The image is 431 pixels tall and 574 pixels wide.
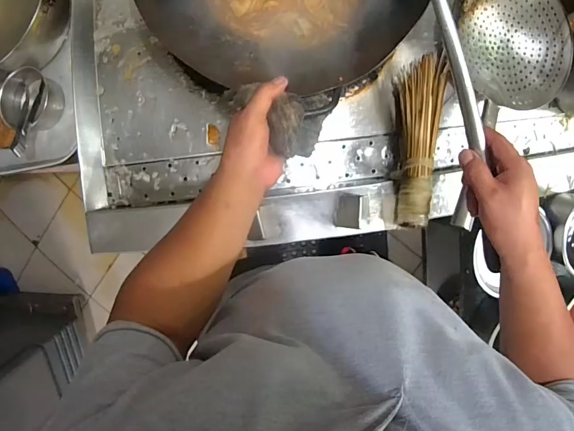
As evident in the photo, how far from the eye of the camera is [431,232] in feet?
3.304

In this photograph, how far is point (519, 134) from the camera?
2.245 ft

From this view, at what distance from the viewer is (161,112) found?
664mm

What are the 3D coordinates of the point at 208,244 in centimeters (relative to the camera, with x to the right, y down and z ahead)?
(-8.2, 3.1, 41.9)

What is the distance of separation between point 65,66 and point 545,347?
34.90 inches

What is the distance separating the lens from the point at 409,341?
30.0 cm

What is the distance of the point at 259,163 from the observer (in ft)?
1.482

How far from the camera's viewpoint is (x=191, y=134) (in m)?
0.675

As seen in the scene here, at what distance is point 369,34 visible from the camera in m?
0.484

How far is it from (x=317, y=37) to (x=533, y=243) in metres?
0.412

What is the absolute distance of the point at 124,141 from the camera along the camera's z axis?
67.1 cm

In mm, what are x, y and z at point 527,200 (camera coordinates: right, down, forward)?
(239, -6, 352)

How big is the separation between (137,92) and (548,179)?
31.00 inches

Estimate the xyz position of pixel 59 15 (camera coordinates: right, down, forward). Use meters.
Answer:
(-0.426, -0.360, 0.601)

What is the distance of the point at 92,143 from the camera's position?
0.652 meters
